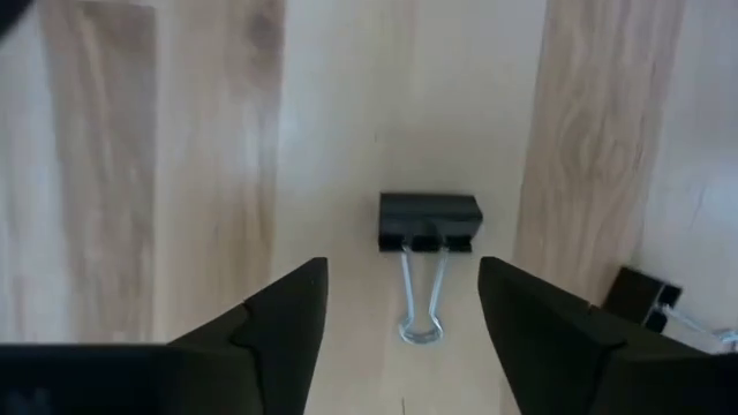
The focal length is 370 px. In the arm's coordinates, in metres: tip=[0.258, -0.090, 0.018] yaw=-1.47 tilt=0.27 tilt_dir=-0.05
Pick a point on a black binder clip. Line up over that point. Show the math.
Black binder clip: pixel (429, 223)
Where the gripper would land: (396, 256)
Gap right in the image ~ 0.009 m
Gap up in the image ~ 0.014 m
Image right, in the arm's axes = (cos(yaw), sin(yaw)) = (cos(-1.47), sin(-1.47)) = (0.101, -0.995)
Image up, in the arm's axes = (-sin(yaw), cos(yaw)) = (0.995, 0.101)
Move = gap right * image right + gap up * image up = 0.009 * (0.101, -0.995) + 0.014 * (0.995, 0.101) = (0.015, -0.008) m
Goal = tip + move = (0.258, -0.090) + (0.015, -0.008) = (0.273, -0.098) m
Distance to move = sqrt(0.015**2 + (-0.008)**2) = 0.017 m
Lined up already (within 0.02 m)? 0.017 < 0.02, so yes
